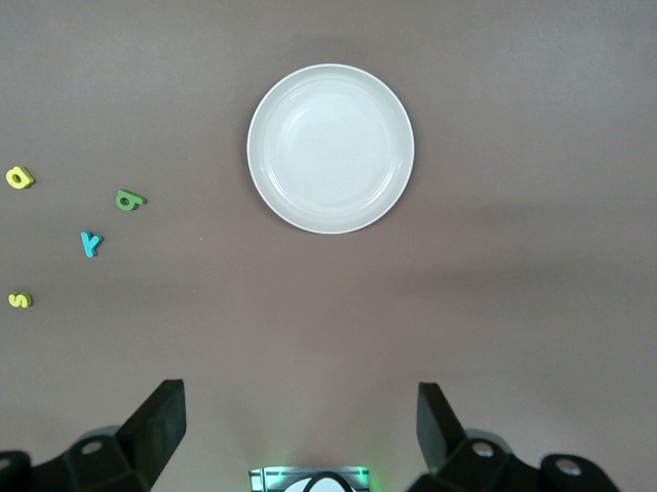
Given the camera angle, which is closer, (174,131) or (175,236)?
(174,131)

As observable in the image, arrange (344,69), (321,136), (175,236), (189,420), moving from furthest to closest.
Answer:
1. (189,420)
2. (175,236)
3. (321,136)
4. (344,69)

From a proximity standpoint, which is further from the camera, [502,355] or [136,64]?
[502,355]

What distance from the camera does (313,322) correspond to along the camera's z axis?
0.568m

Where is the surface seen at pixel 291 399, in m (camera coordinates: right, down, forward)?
(-0.062, 0.234, 0.609)

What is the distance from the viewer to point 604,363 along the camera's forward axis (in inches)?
23.18

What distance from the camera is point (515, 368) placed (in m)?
0.592

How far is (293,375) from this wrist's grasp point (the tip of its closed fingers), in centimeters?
45.4

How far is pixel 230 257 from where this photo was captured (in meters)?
0.538

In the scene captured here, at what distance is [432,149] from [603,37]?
8.95 inches

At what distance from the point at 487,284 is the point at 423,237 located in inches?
4.56

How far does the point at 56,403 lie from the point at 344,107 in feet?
2.034

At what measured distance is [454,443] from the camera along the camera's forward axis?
113mm

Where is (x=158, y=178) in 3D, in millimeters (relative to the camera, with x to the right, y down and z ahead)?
(-220, -88, 505)

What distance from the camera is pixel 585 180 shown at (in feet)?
1.661

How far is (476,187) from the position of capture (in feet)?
1.668

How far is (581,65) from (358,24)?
26.8 cm

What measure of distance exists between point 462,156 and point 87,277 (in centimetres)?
52.8

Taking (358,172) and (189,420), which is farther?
(189,420)

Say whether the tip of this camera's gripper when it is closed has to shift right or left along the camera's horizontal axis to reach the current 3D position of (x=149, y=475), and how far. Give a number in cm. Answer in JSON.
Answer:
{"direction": "left", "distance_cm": 4.4}

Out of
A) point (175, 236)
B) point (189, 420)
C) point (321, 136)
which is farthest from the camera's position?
point (189, 420)

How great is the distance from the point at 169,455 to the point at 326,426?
0.539 meters

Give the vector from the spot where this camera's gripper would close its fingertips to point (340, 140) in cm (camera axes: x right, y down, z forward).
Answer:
(2.2, -19.0, 32.2)

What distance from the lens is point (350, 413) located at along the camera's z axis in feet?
2.026

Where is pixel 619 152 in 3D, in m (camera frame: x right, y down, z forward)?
(0.364, -0.120, 0.496)

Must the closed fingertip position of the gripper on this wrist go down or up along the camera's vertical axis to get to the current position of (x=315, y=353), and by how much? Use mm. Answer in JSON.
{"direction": "down", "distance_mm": 96}

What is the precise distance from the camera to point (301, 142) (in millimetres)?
487
